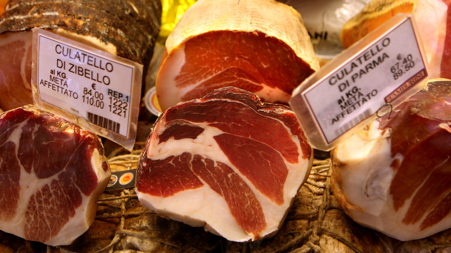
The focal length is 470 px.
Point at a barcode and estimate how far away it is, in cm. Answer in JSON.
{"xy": [353, 122], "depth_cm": 34.8}
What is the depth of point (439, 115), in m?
0.351
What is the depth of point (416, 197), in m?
0.361
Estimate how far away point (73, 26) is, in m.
0.507
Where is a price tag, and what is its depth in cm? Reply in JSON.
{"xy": [361, 83], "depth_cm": 34.2}
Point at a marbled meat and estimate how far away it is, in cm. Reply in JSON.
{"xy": [224, 163], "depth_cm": 40.3}
